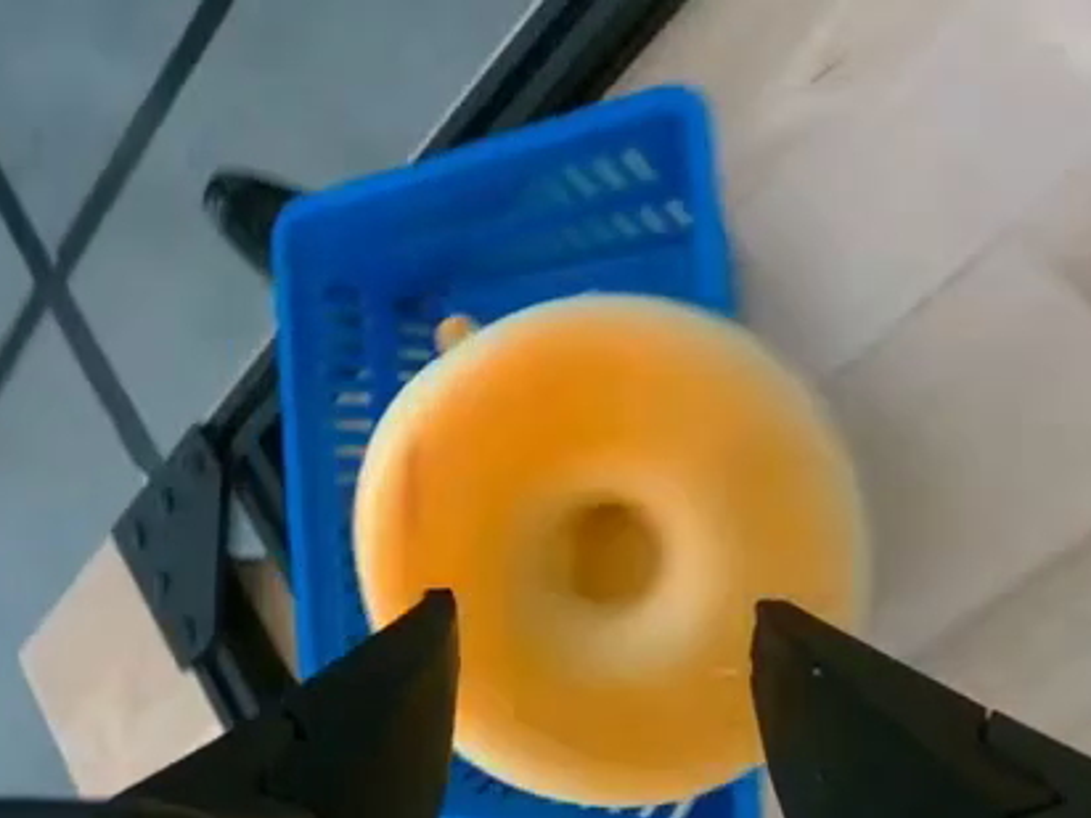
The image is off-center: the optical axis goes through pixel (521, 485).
What would the coordinates of the donut be in the camera's reference frame (x right, y down, z forward), in mm? -> (13, 0, 134)
